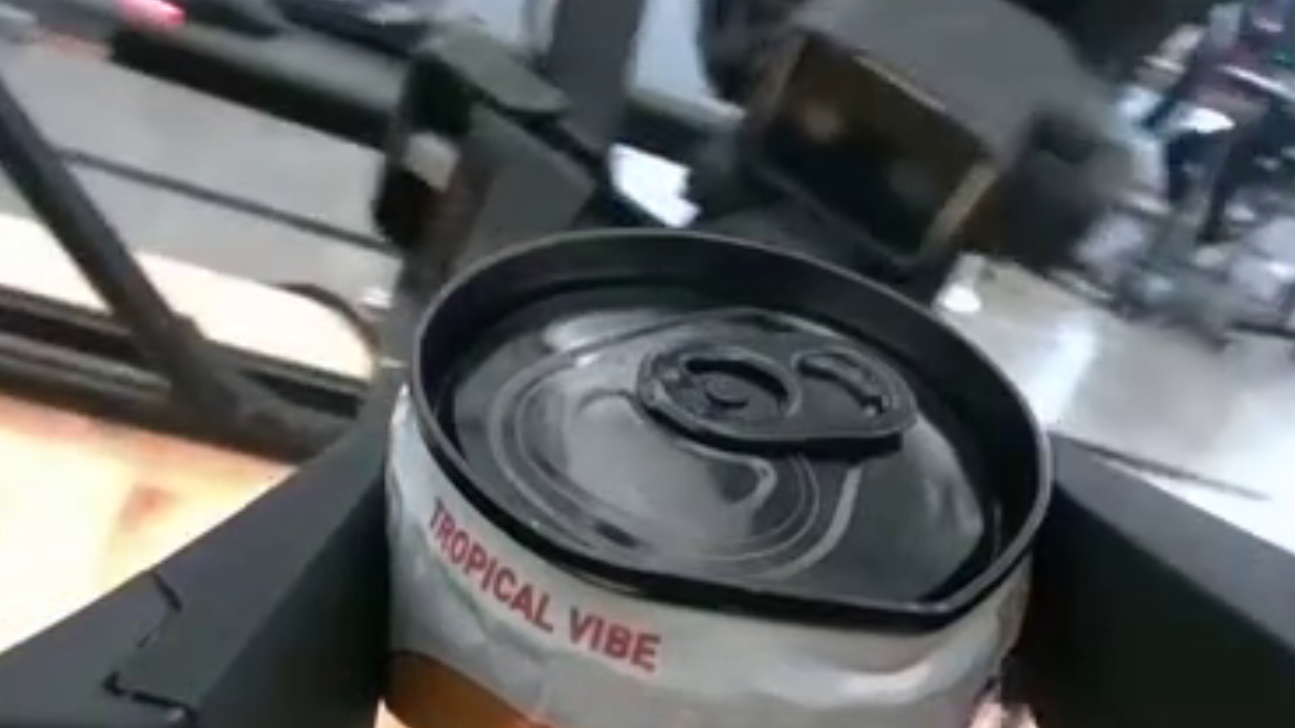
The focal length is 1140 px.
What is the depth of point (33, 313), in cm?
61.9
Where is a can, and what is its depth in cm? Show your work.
Pixel: (722, 484)
Edges: (393, 553), (1021, 606)
Span in the image = √((1021 − 393)² + (606 − 553)²) = 630 px
Physical span ≈ 4.7 cm
Distance = focal length × physical span ÷ span in the image = 1140 × 4.7 ÷ 630 = 8.5 cm
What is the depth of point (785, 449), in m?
0.09
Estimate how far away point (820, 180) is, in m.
0.23
